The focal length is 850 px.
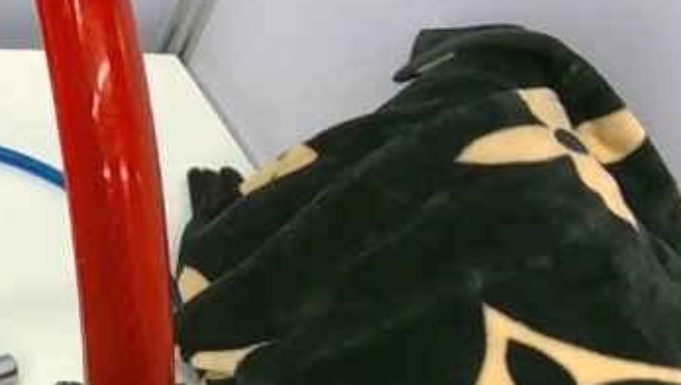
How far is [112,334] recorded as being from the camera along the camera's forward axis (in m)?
0.10

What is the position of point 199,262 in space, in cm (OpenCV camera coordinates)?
(-11.4, 5.6, 68.3)

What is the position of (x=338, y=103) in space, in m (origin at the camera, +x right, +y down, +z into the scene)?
(-0.006, -0.086, 0.875)

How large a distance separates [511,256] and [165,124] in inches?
18.07

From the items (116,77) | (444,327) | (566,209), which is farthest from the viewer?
(566,209)

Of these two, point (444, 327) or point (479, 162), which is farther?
point (479, 162)

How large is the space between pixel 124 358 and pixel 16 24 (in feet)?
2.87

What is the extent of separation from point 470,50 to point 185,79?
40.1cm

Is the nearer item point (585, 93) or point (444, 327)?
point (444, 327)

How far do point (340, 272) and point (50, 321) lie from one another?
0.23 metres

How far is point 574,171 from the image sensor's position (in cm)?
61.2

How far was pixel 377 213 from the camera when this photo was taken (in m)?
0.59

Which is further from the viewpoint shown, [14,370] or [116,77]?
[14,370]

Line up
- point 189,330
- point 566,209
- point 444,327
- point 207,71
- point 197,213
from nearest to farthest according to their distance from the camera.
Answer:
point 444,327 < point 566,209 < point 189,330 < point 197,213 < point 207,71

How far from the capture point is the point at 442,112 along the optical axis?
2.076 feet

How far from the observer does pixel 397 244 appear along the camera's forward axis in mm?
577

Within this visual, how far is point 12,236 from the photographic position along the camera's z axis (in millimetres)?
677

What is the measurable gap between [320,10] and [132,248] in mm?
809

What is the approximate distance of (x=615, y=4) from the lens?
692mm

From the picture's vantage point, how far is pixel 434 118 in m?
0.62

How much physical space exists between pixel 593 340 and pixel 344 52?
43.0cm

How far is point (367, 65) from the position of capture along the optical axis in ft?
2.78

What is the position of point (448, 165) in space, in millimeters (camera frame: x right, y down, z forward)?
(68, -16, 599)
